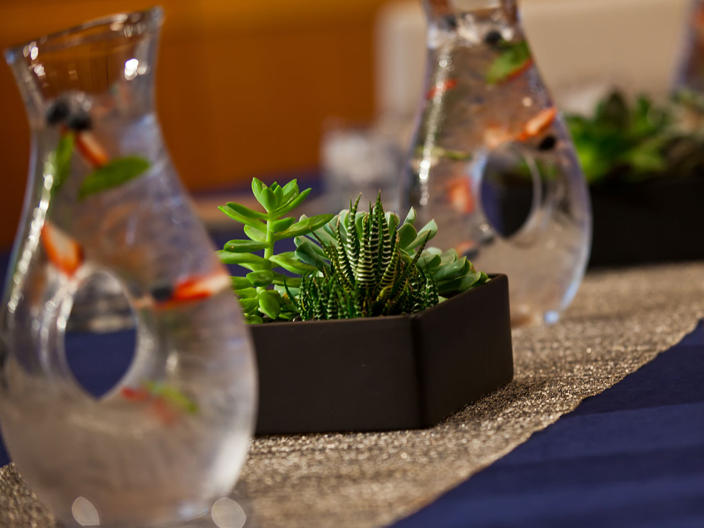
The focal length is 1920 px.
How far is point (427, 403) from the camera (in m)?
1.029
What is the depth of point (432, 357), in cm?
103.8
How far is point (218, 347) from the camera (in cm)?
90.7
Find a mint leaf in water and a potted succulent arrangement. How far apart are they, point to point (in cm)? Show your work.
Mint leaf in water: pixel (113, 175), depth ~ 90.6 cm
Potted succulent arrangement: pixel (362, 317), depth ~ 105.3 cm
Difference in the image plane ~ 13.1 cm
Depth difference = 105.3 - 90.6 = 14.7 cm
Distance = sqrt(difference in the image plane**2 + depth difference**2) = sqrt(13.1**2 + 14.7**2) = 19.7 cm
